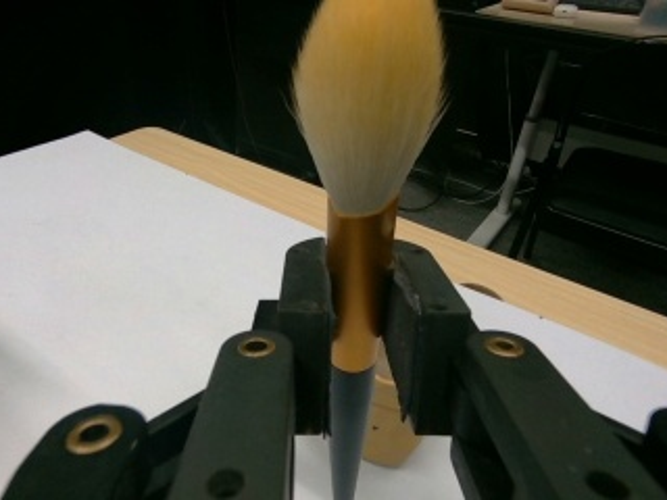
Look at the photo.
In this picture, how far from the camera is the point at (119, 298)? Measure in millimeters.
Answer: 353 mm
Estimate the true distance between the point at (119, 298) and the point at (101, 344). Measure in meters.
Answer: 0.048 m
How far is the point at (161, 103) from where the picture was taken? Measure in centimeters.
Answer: 146.8 cm
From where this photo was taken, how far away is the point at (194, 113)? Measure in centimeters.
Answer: 155.4 cm
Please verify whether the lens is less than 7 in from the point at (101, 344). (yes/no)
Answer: No
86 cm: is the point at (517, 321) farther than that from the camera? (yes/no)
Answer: No
